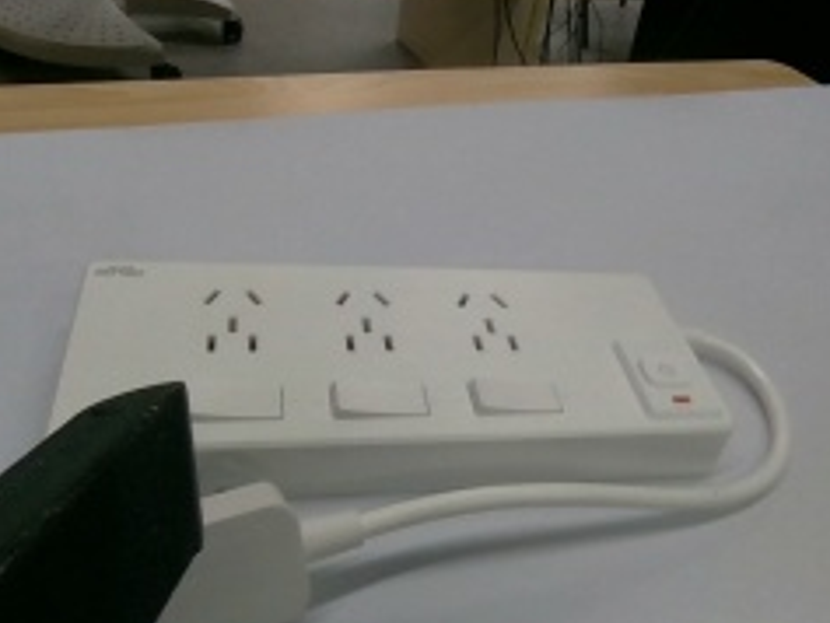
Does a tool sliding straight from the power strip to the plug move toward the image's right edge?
no

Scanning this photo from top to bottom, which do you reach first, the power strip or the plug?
the power strip

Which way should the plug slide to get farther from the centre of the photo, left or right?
left

